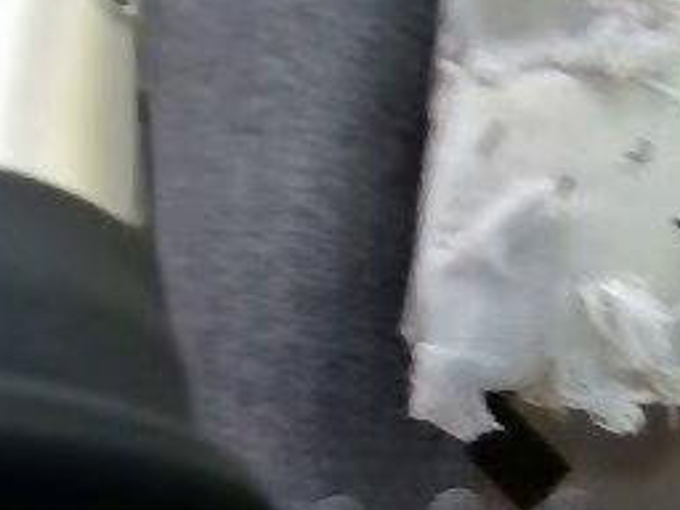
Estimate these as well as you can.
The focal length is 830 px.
For point (306, 256) and point (606, 293), which is farther from the camera?
=> That would be point (306, 256).
how far away is the cushion located at (678, 131) from the camera in this shot
=> 42.4 centimetres or so.
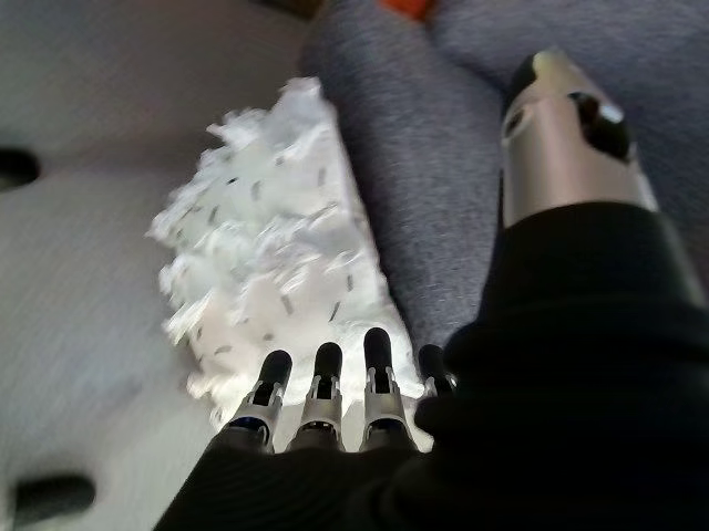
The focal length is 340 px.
For point (448, 114) and the cushion located at (270, 277), which is farther from the camera?
=> That would be point (448, 114).
how far away is point (113, 259) from the camera in this shot
=> 53.5 centimetres or so.
